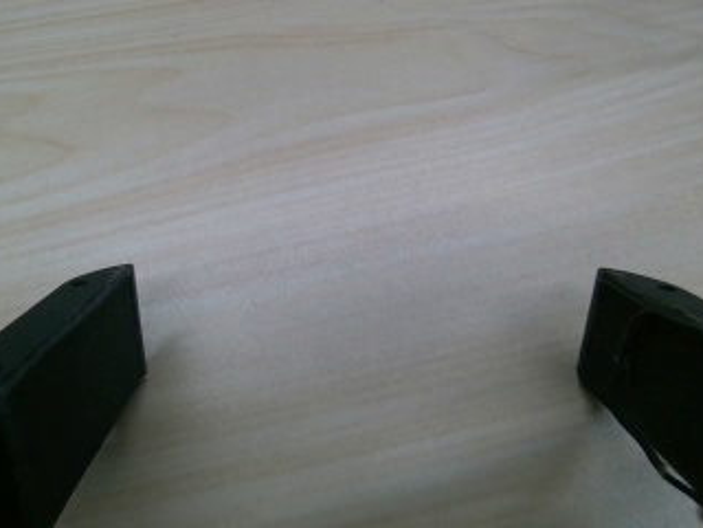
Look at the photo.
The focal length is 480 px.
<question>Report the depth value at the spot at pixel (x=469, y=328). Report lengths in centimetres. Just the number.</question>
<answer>10.9</answer>
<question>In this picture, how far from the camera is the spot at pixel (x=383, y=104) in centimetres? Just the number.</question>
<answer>13.7</answer>
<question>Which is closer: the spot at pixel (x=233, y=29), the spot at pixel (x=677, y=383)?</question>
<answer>spot at pixel (x=677, y=383)</answer>
